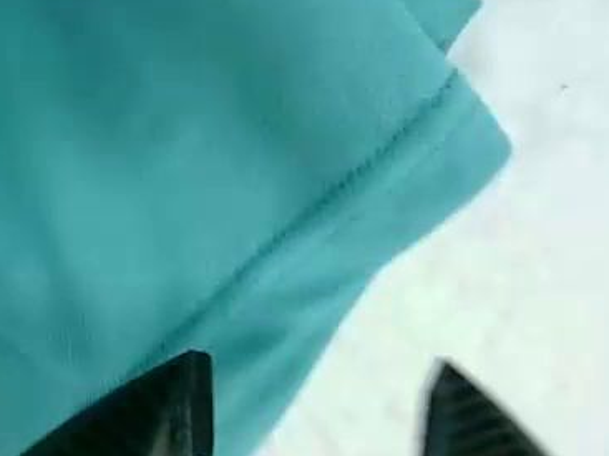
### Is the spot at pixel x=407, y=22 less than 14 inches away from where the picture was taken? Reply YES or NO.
YES

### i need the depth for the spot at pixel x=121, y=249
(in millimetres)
Its depth is about 171 millimetres.

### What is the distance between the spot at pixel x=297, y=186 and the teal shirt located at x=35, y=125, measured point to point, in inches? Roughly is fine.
The distance is about 2 inches.

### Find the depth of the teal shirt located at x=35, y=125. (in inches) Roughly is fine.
Roughly 6 inches.

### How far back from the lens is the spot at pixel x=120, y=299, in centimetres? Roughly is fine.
Roughly 17 centimetres from the viewpoint.

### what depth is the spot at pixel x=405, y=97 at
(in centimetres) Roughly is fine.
I'd say 16 centimetres.

